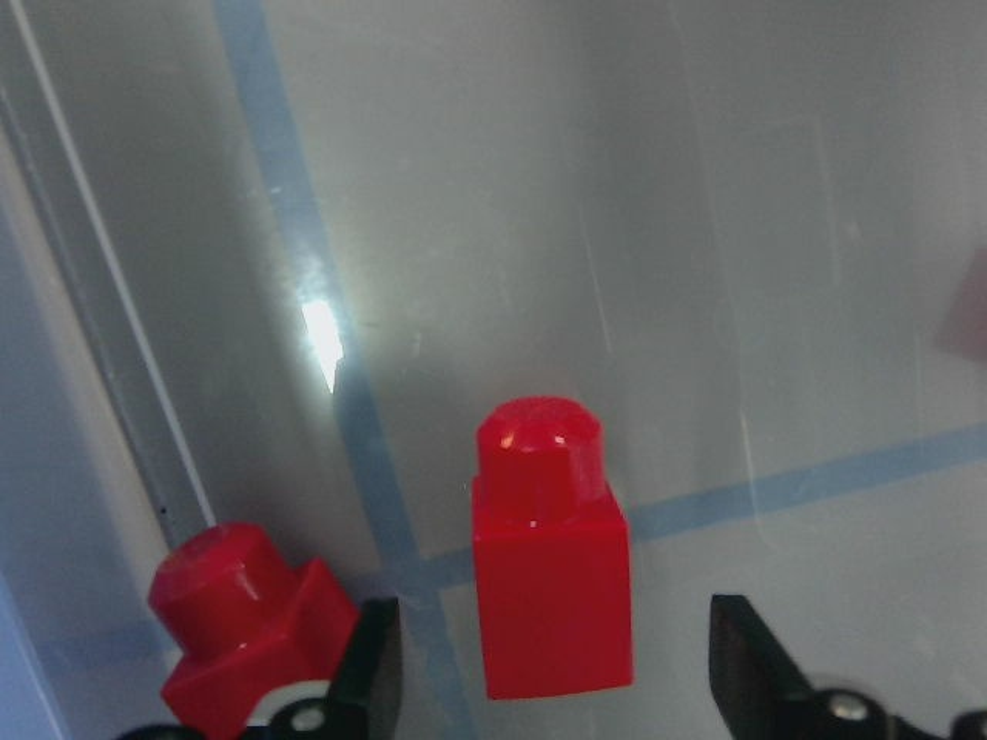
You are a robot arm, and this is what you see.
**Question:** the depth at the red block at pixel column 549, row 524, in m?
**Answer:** 0.141 m

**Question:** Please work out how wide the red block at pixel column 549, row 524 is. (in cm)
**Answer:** 3.0 cm

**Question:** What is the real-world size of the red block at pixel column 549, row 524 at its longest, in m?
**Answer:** 0.061 m

